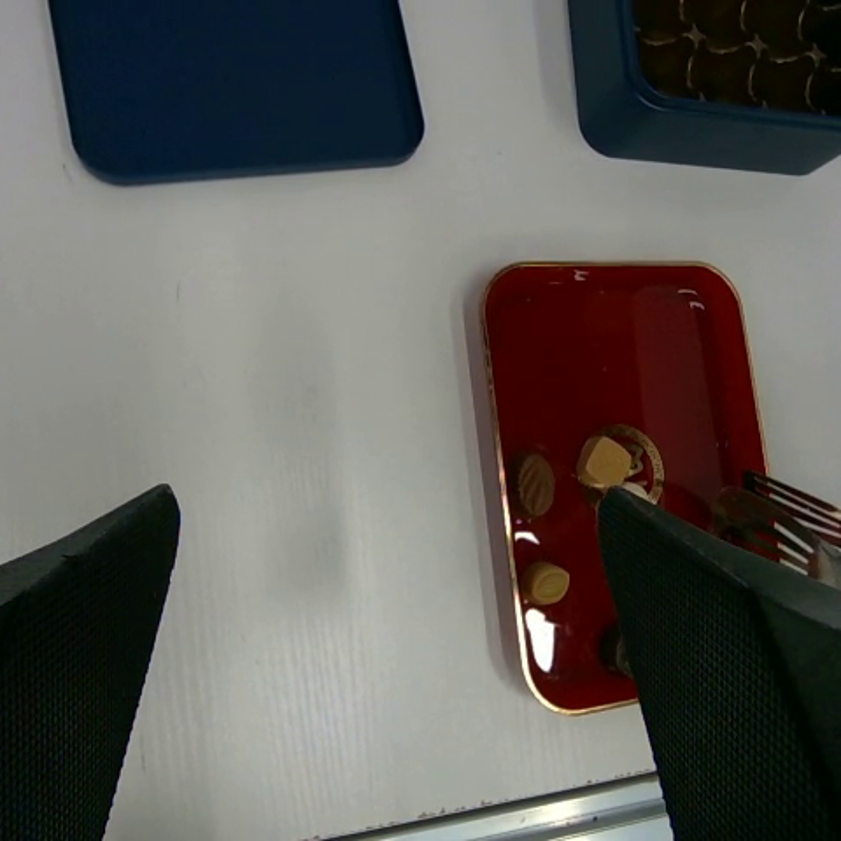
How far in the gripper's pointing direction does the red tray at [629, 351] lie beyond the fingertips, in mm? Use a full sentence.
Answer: Along where the gripper points, the separation between its tips and the red tray at [629, 351] is 209 millimetres.
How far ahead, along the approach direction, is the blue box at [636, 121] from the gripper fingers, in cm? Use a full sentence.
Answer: For the fingertips to be even with the blue box at [636, 121], the arm must advance 29.6 centimetres.
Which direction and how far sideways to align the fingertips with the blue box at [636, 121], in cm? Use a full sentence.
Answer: The sideways correction needed to align the end effector with the blue box at [636, 121] is 13.8 centimetres to the right.
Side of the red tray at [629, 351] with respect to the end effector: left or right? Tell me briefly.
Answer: The red tray at [629, 351] lies to the gripper's right.
